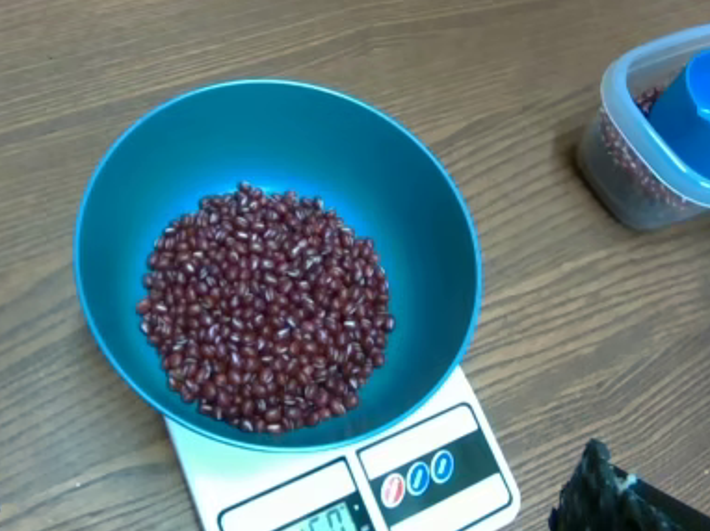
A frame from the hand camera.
The distance between the camera and the white scale at (435, 478) comes out to 0.299m.
Relative to the end effector, the teal-blue bowl at (406, 181) falls on the right.
Measured sideways from the fingers, the position of the white scale at (435, 478) is 0.074m to the right.
The forward offset of the teal-blue bowl at (406, 181) from the gripper's fingertips along the gripper's axis is 0.209m.
